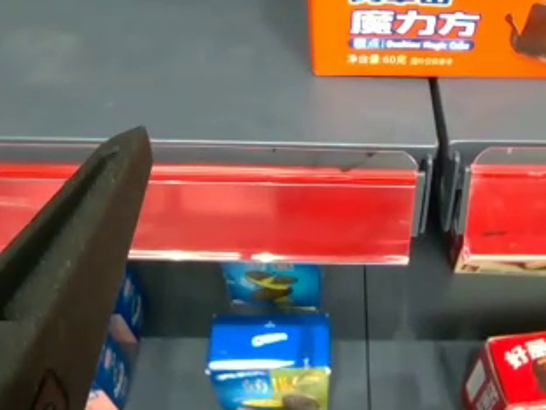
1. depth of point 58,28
around 26.9 cm
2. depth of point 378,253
around 23.2 cm
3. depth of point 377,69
around 23.1 cm
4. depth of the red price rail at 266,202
around 22.3 cm
